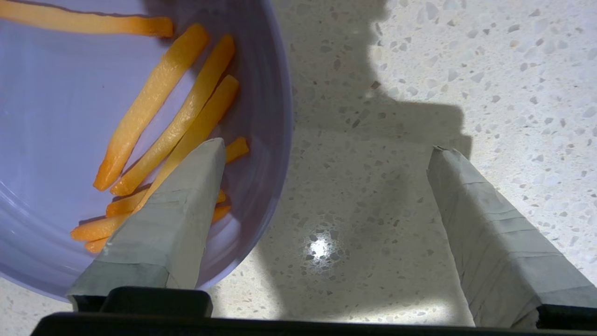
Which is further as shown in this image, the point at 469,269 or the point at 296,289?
the point at 296,289

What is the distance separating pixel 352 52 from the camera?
12.4 centimetres

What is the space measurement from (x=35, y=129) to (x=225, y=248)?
0.106 meters

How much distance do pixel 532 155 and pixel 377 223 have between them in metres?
0.073

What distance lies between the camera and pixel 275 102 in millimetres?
123

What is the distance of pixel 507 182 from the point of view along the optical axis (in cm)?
13.4

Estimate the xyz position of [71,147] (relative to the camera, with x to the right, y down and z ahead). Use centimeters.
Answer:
(-11.0, -1.0, 14.4)

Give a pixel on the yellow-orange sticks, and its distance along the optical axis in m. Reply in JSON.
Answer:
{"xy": [177, 121], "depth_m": 0.133}

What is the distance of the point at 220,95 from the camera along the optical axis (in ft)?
0.420

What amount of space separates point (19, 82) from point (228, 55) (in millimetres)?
97

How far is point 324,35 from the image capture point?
0.403 ft

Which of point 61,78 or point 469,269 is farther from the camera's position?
point 61,78

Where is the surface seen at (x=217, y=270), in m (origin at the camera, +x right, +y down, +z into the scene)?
(-0.038, 0.047, 0.139)

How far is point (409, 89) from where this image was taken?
0.126 meters

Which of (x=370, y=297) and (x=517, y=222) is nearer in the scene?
(x=517, y=222)

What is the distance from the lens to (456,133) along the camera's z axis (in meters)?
0.130

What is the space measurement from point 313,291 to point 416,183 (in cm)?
8.1

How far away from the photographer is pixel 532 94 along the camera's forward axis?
0.398ft
